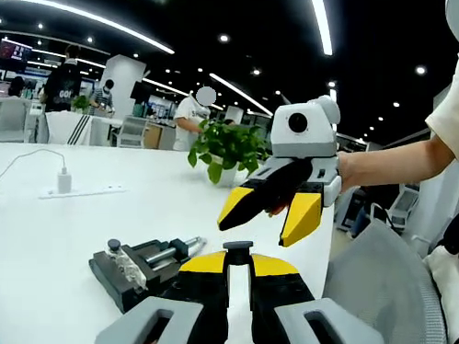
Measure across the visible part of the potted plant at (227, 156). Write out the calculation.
Actual span ~ 24.5 cm
Endpoints: (225, 182), (231, 126)
Apparent span = sqrt((231 - 225)**2 + (182 - 126)**2) = 56 px
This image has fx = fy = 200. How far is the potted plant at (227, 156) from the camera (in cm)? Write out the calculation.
Distance = focal length * actual span / apparent span = 200 * 24.5 / 56 = 87.5 cm
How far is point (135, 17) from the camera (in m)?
2.594
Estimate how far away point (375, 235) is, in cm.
32.3
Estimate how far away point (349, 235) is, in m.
2.505
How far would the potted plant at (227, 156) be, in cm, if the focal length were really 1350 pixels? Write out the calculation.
Distance = focal length * actual span / apparent span = 1350 * 24.5 / 56 = 590.6 cm
